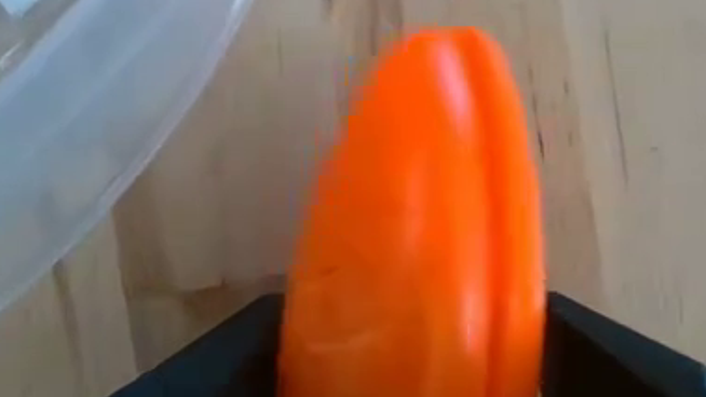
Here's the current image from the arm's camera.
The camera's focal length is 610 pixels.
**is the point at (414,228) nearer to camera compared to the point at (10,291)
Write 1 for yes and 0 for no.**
1

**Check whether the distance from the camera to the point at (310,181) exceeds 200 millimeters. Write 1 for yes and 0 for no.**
0

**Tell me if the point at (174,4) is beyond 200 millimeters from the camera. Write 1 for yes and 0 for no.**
0

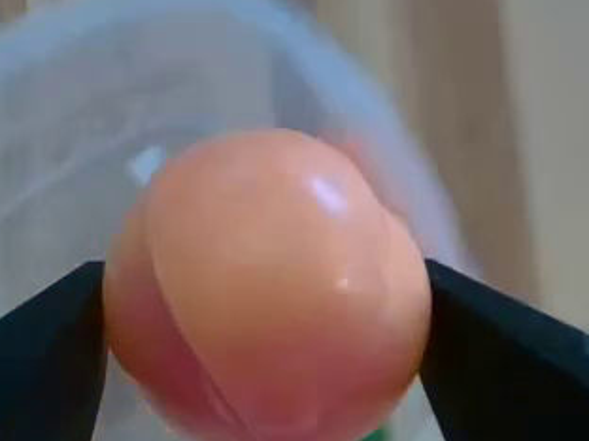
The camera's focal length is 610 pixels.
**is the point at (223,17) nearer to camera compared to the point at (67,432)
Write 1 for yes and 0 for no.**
0

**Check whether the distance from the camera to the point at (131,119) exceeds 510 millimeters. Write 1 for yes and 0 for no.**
0

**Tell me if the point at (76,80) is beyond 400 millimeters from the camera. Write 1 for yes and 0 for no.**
0

